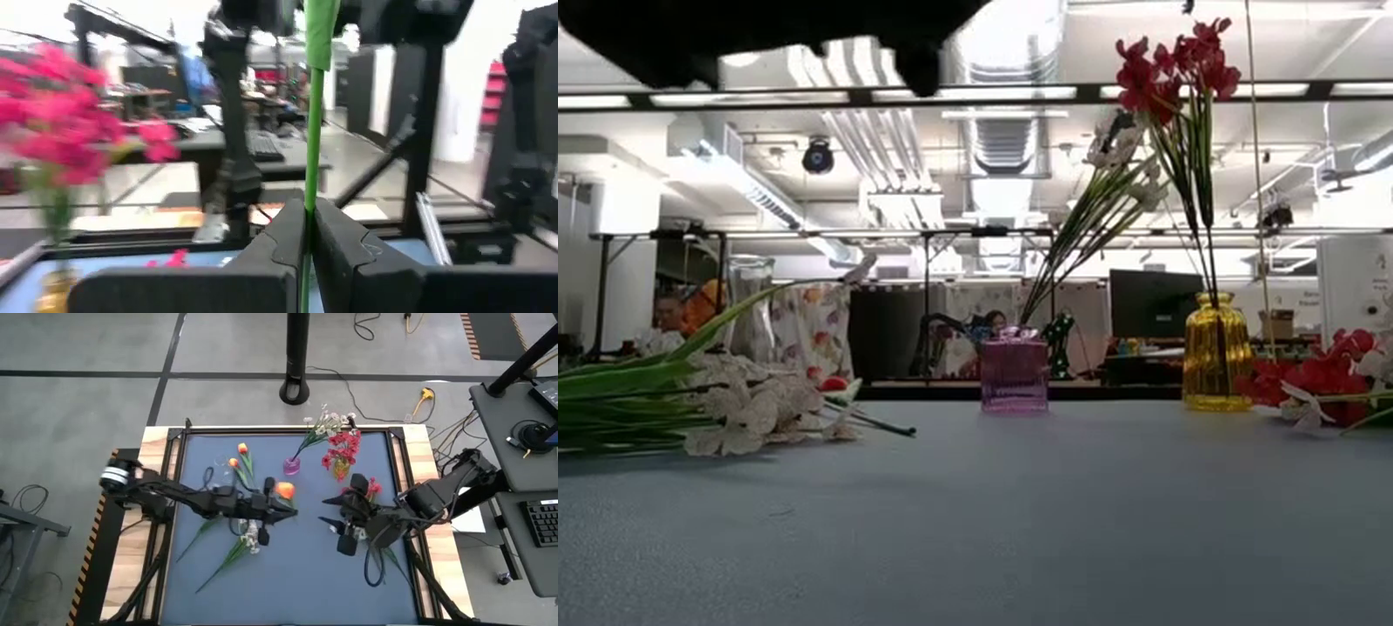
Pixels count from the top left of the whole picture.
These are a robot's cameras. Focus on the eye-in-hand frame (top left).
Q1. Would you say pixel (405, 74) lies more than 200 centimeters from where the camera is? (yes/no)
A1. Yes

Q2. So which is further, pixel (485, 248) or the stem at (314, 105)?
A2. pixel (485, 248)

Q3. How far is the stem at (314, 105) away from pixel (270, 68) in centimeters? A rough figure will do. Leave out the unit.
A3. 427

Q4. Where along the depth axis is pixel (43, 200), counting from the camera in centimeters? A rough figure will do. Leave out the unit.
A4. 24

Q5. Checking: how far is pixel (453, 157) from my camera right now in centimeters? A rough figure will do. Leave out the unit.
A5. 370

